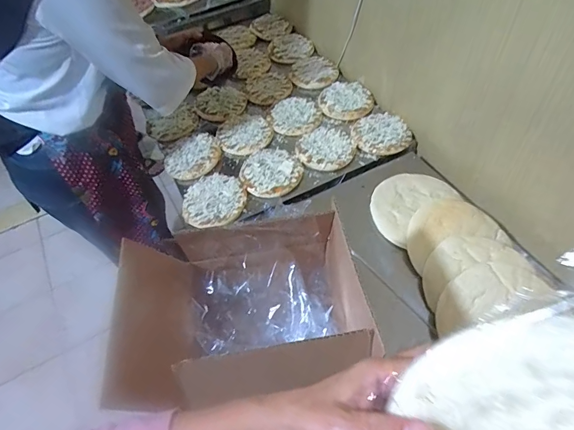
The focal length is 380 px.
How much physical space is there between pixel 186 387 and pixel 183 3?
1.372 m

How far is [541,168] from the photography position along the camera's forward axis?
2.337ft

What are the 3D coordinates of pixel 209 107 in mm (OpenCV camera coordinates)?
(-221, -306, 1087)

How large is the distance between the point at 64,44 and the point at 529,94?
31.88 inches

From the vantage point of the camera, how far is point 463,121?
2.714 ft

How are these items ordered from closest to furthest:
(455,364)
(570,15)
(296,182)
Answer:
1. (455,364)
2. (570,15)
3. (296,182)

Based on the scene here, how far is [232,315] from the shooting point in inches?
23.29

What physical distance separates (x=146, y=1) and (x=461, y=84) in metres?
1.151

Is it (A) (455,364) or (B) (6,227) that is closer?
(A) (455,364)

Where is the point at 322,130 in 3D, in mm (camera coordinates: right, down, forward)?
(94, -223, 1007)

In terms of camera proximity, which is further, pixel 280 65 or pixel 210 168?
pixel 280 65

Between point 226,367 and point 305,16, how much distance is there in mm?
1196

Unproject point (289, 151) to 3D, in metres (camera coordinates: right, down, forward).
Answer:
(0.006, -0.161, 0.966)

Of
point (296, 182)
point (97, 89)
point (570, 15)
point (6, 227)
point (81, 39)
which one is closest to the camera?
point (570, 15)

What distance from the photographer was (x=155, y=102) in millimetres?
771

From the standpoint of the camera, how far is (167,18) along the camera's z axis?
53.72 inches

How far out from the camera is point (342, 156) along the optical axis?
947 millimetres

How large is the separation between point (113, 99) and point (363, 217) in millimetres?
591

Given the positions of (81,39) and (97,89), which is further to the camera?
(97,89)

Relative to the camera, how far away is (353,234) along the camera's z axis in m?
0.879

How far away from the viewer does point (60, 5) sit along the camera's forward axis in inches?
23.99

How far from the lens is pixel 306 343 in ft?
1.355

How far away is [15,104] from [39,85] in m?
0.059
